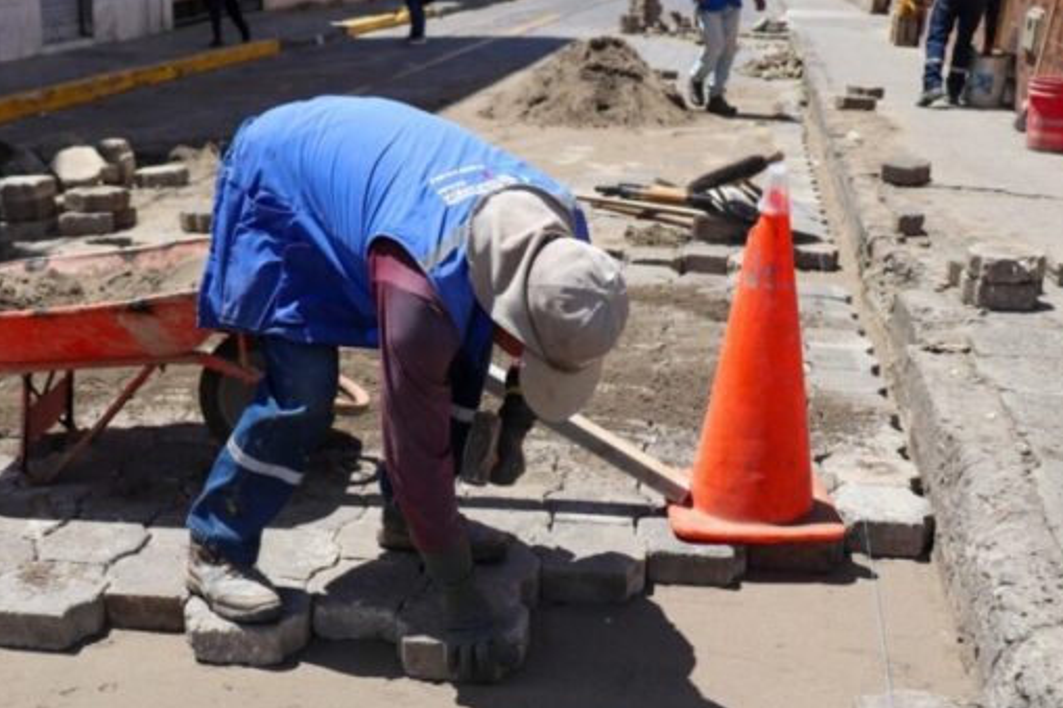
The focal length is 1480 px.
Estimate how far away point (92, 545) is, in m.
4.42
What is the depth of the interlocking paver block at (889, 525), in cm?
460.5
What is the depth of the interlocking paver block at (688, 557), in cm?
441.4
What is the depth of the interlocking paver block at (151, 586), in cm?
412.9
